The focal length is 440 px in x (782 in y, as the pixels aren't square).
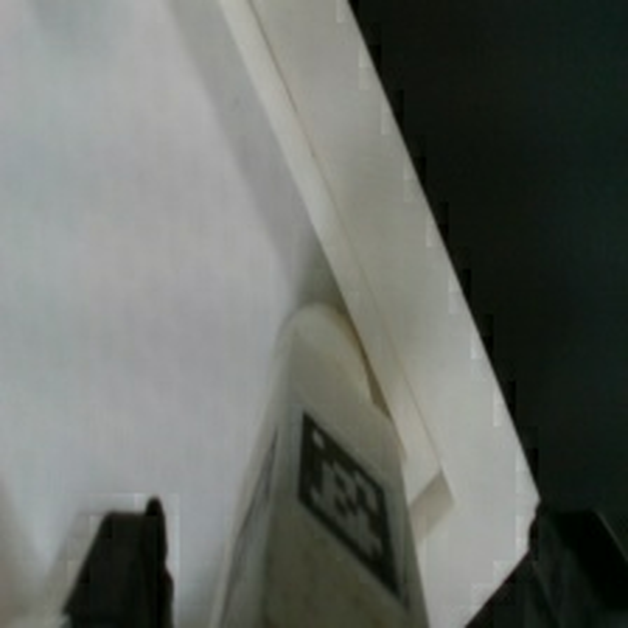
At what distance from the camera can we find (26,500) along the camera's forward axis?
162 millimetres

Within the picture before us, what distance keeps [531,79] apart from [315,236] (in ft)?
0.25

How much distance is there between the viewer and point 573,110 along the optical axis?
0.14 metres

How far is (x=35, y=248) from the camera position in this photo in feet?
0.50

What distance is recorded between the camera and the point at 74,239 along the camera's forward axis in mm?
153

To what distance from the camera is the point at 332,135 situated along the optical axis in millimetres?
122

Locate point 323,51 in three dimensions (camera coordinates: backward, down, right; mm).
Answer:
(-119, -39, 1)

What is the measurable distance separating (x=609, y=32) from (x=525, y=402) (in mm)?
73

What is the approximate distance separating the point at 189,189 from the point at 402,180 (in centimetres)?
7.3

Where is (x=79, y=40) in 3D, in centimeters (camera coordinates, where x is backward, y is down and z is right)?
(-14.6, -5.0, -7.9)

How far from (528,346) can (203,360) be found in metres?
0.11

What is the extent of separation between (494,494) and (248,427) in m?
0.08

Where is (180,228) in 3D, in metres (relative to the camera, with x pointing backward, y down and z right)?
(-0.152, -0.015, -0.047)

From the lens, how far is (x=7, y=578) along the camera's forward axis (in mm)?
165

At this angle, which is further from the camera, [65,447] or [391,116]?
[65,447]

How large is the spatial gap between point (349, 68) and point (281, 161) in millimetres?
37

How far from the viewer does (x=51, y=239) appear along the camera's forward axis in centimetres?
15.3

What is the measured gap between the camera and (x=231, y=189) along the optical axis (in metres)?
0.15

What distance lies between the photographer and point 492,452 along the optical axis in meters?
0.13

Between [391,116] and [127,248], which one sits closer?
[391,116]
